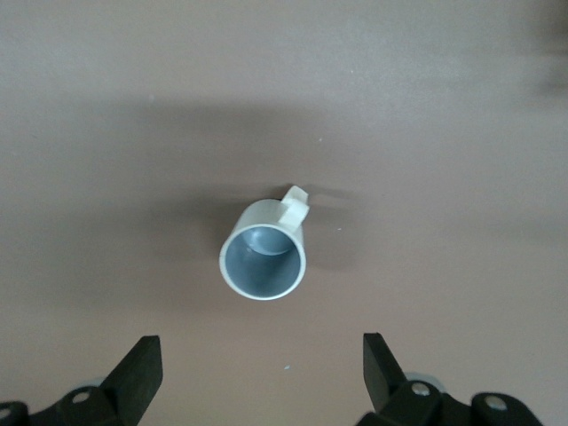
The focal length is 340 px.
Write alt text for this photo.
A lone object rests on a plain surface, with two gripper fingers reaching in from the bottom edge.
From where this photo was taken, how far away is the cup located at (264, 258)? In cm, please. Return JSON.
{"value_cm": 43.8}
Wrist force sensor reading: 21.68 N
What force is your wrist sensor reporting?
Your wrist force sensor reports 21.68 N.
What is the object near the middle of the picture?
A white mug
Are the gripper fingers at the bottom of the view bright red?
No, they're black.
Quick one: point (110, 157) or point (340, 348), which is farther out from the camera? Return JSON.
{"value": "point (340, 348)"}
